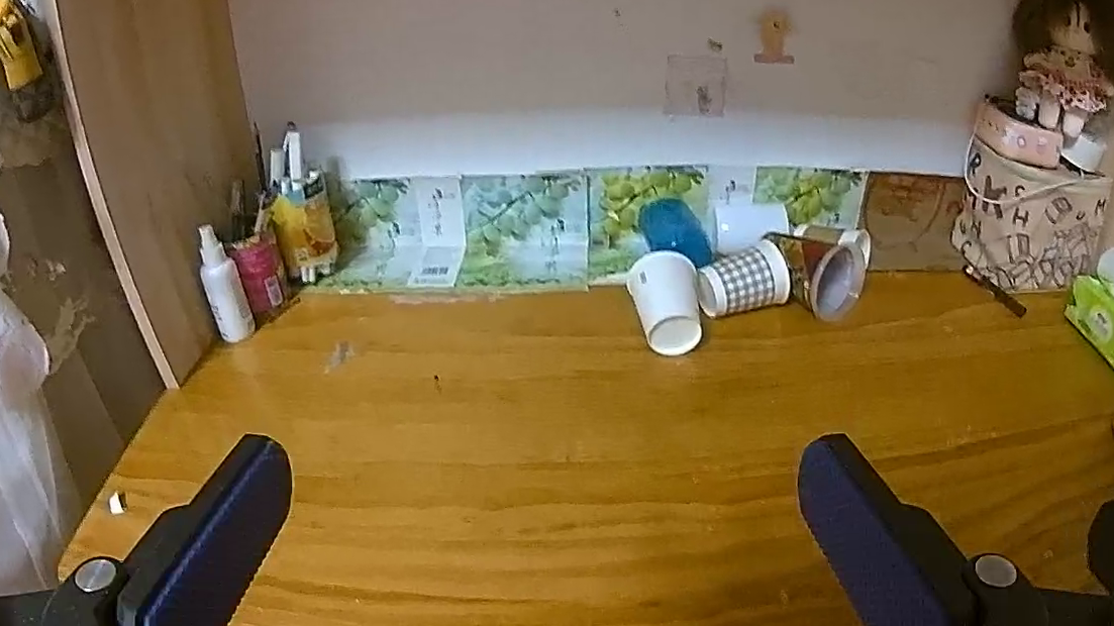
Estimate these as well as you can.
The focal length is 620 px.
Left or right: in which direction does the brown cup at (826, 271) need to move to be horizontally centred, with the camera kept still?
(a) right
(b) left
(b) left
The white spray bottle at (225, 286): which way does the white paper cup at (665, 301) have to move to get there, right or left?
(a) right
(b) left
(b) left
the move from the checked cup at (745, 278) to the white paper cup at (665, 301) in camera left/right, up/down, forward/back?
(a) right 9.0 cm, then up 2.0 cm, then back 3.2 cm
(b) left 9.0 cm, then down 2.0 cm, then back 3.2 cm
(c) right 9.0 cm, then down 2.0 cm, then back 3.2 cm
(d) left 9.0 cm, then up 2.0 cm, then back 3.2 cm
(b) left 9.0 cm, then down 2.0 cm, then back 3.2 cm
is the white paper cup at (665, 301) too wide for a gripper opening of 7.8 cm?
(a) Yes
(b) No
(b) No
